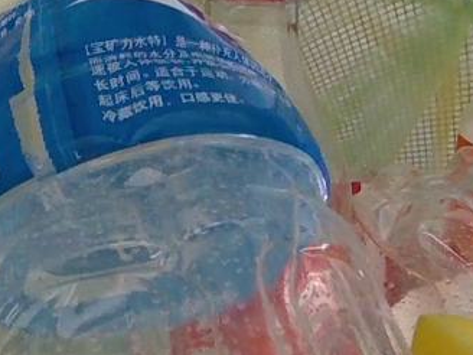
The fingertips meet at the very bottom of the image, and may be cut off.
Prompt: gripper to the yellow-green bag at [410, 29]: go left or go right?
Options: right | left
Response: right

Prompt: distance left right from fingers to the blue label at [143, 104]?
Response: Left by 7 mm

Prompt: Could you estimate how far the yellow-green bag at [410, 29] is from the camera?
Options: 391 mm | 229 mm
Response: 229 mm

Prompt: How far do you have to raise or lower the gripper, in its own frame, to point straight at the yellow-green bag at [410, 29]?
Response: Up by 9 mm

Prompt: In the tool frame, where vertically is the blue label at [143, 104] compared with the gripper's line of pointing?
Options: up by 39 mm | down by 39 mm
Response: up by 39 mm

